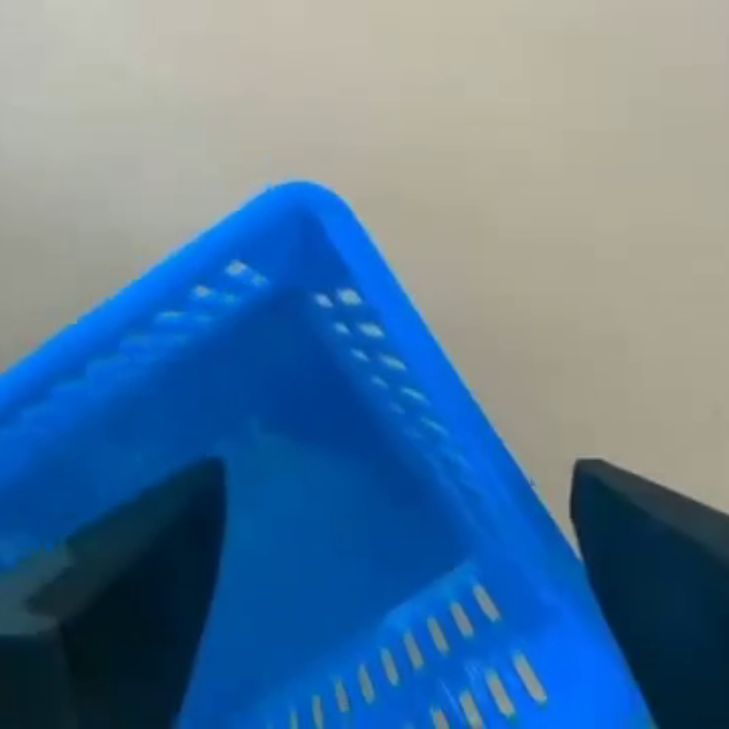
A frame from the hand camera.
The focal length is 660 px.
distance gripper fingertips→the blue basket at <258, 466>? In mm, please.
Approximately 55 mm
